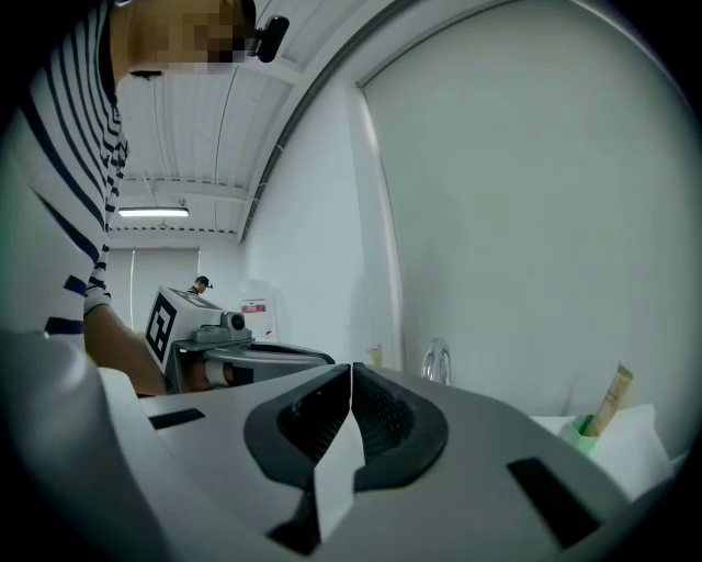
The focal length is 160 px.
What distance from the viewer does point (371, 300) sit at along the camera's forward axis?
20.80 inches

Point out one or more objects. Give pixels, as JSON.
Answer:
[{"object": "handle", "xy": [611, 401]}]

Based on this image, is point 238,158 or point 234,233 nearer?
point 238,158

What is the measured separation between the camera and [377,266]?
57.2 centimetres

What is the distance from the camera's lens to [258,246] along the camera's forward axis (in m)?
1.905

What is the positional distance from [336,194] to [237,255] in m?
3.699

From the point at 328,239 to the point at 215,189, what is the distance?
245.2 cm

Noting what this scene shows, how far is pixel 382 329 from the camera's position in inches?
21.52

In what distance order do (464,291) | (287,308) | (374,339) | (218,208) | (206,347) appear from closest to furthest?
(206,347) → (464,291) → (374,339) → (287,308) → (218,208)

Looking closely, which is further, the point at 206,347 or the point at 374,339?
the point at 374,339

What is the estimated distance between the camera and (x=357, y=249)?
0.551m

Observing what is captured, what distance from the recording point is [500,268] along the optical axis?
0.353 metres

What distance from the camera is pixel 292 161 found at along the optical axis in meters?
1.124

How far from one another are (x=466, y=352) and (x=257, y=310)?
1264 mm

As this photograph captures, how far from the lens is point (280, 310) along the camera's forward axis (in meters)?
1.171

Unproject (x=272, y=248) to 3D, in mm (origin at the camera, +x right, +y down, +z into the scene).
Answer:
(-695, -281, 1364)

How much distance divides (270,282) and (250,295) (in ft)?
0.898

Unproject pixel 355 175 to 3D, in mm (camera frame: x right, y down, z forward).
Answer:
(16, -396, 560)
